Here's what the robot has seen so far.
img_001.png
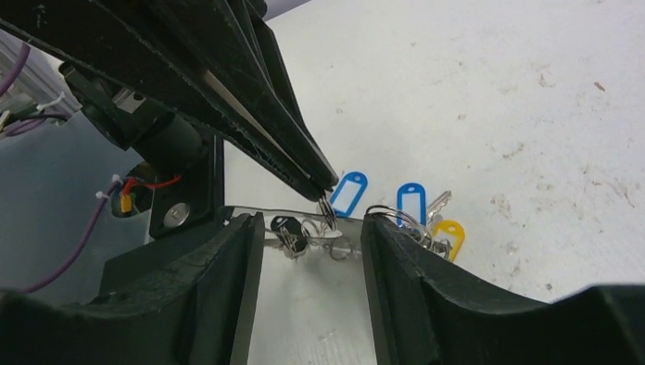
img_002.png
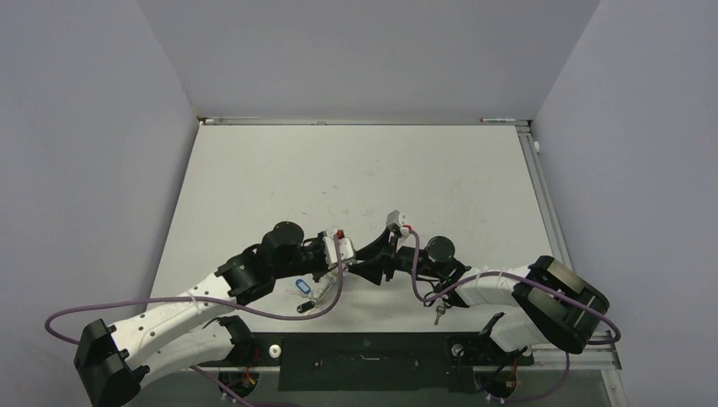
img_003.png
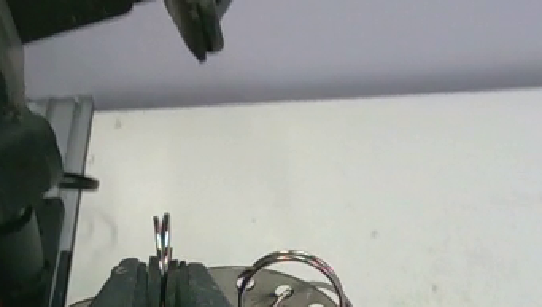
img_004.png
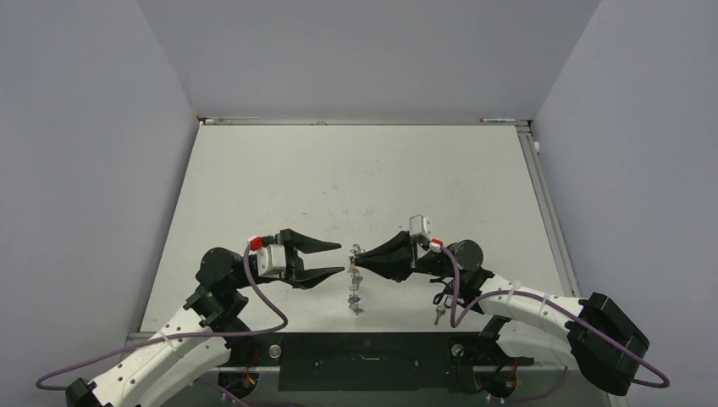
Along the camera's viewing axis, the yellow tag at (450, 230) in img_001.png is 29.4 centimeters out.
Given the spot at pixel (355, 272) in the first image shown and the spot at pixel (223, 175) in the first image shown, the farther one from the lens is the spot at pixel (223, 175) in the first image shown.
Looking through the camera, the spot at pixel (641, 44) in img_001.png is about 33.7 centimeters away.
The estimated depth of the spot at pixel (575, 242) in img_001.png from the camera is 25.8 centimeters.
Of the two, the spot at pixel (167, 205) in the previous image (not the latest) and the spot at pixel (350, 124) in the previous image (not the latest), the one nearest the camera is the spot at pixel (167, 205) in the previous image (not the latest).
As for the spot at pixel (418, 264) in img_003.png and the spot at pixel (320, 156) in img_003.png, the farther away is the spot at pixel (320, 156) in img_003.png.
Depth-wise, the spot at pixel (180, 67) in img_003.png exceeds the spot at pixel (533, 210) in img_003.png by 13.9 centimeters.
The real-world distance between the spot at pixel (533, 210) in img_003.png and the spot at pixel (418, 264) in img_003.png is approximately 12.8 centimeters.
